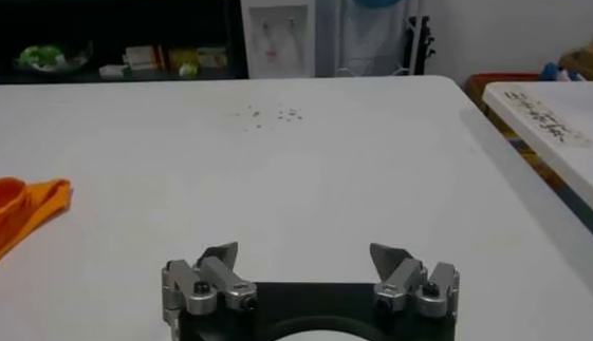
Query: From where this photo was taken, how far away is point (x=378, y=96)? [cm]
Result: 58.0 cm
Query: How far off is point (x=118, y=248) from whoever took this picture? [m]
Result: 0.321 m
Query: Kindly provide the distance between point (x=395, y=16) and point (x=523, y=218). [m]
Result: 1.622 m
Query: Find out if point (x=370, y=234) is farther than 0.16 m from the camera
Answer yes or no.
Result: yes
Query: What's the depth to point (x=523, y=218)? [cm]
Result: 33.6 cm
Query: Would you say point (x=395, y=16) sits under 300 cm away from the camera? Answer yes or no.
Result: yes
